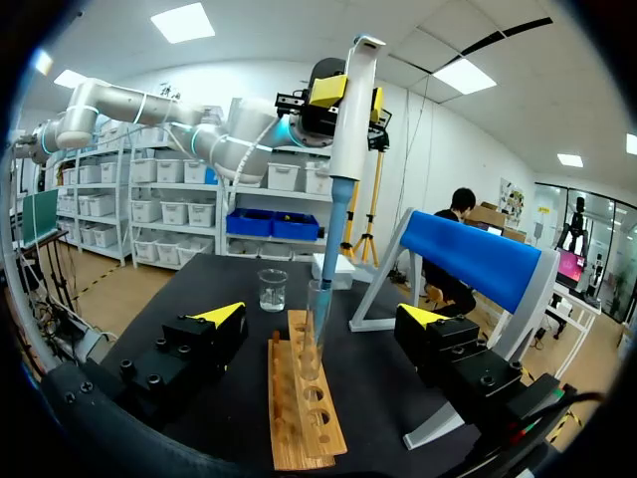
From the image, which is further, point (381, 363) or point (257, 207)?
point (257, 207)

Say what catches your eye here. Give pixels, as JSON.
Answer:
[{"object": "pipette", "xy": [348, 109]}]

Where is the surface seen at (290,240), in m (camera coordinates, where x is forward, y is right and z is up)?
(1.892, -0.296, -0.063)

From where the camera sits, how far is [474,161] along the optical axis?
2.69 meters

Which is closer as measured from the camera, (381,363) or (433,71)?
(381,363)

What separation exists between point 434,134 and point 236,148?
302.5 centimetres

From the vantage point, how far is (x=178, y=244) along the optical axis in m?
1.76

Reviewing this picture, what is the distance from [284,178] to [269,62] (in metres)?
1.66

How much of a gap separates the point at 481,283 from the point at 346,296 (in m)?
0.42

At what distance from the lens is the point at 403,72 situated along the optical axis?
1.84 meters

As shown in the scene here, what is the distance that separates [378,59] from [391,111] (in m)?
0.75

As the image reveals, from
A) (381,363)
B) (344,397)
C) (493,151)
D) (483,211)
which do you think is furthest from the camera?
(493,151)

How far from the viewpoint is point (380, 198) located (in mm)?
2513

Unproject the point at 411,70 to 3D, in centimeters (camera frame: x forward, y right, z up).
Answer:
(174.8, 104.3, 191.8)

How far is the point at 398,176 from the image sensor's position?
2493 millimetres

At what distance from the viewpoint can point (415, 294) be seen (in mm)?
415

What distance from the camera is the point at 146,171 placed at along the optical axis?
1.46 m

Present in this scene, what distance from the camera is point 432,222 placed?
30.2 cm
